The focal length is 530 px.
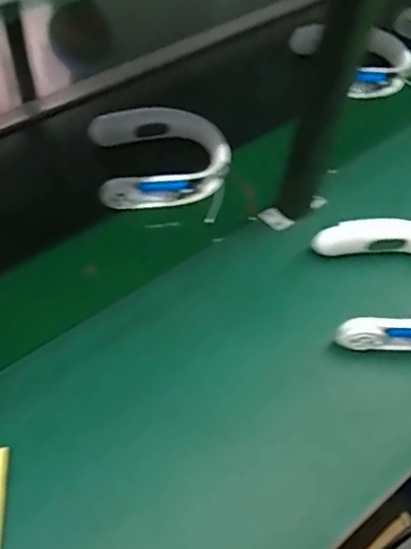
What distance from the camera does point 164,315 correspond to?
74.4 cm

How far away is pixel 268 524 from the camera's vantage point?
78.3 centimetres

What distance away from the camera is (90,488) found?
0.745 m

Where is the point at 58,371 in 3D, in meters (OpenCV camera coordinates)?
(-0.196, 0.130, 0.694)

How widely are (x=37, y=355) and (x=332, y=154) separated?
0.747 m

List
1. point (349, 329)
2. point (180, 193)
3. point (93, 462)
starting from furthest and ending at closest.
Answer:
point (180, 193) → point (93, 462) → point (349, 329)

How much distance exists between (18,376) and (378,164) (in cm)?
60.2

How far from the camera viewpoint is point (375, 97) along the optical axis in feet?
3.574

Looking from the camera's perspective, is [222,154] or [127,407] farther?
[222,154]

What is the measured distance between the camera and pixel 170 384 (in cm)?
76.9

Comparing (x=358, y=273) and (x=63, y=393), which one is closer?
(x=63, y=393)

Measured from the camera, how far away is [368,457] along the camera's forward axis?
0.801 meters

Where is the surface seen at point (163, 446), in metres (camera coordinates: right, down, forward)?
(-0.064, 0.259, 0.777)

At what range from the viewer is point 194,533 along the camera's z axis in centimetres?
77.2

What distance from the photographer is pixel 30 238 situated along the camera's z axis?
1.287m

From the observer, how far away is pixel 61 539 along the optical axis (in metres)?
0.725

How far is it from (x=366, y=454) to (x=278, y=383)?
0.172 meters

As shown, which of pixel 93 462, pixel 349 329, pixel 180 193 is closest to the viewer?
pixel 349 329

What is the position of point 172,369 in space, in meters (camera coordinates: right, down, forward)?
(-0.049, 0.139, 0.768)

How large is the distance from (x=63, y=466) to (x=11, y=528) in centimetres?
10.9

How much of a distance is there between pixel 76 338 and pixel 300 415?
357mm

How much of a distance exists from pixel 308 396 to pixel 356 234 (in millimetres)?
246
